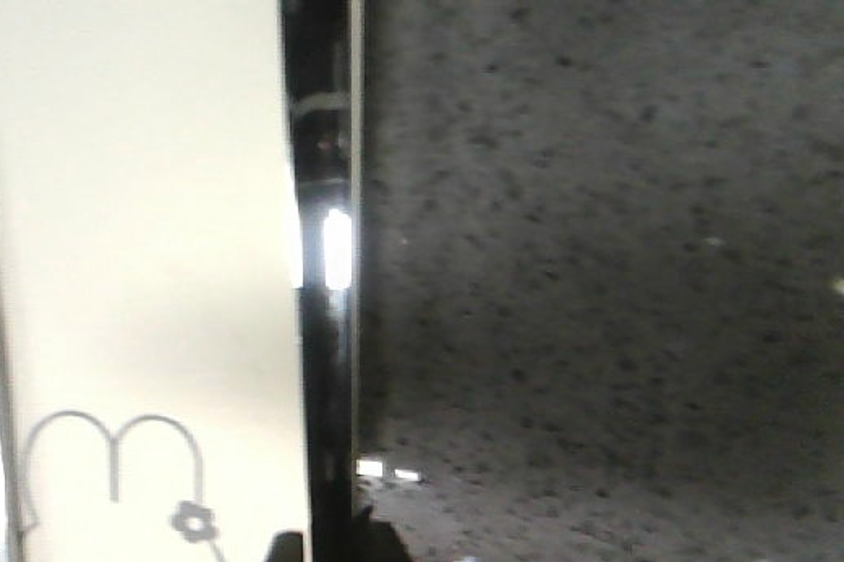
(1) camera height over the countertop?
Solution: Approx. 19.4 centimetres
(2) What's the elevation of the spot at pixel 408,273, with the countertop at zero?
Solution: Approx. 0.0 centimetres
